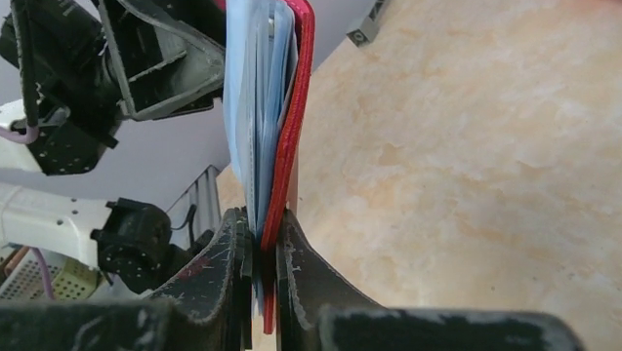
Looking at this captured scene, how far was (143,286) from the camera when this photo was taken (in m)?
0.482

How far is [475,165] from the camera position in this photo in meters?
0.356

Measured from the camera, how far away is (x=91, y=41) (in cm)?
31.0

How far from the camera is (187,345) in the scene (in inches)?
1.50

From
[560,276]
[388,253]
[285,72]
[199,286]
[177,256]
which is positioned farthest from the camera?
[177,256]

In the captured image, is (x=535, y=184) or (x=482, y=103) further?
(x=482, y=103)

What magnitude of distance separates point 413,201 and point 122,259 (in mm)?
316

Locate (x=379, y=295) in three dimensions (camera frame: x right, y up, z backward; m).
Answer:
(0.054, -0.097, -0.348)

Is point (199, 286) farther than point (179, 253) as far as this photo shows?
No

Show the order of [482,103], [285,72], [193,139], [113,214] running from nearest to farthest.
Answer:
[285,72] → [482,103] → [113,214] → [193,139]

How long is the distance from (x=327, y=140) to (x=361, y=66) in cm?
13.4

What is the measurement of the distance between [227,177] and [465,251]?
0.485 meters

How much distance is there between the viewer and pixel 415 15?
0.581m

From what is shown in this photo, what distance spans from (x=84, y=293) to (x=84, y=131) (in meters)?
0.611

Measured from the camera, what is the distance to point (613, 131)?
29.1 centimetres

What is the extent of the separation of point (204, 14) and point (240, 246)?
0.219 metres

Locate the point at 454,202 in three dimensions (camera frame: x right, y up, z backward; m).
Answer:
(0.114, -0.021, -0.349)

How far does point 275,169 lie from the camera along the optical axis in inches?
4.46

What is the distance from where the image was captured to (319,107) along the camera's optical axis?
62.4 cm

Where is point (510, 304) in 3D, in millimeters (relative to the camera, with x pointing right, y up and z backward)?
(122, -80, -273)

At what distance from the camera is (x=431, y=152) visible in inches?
15.79

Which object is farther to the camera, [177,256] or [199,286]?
[177,256]

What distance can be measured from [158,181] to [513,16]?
646mm
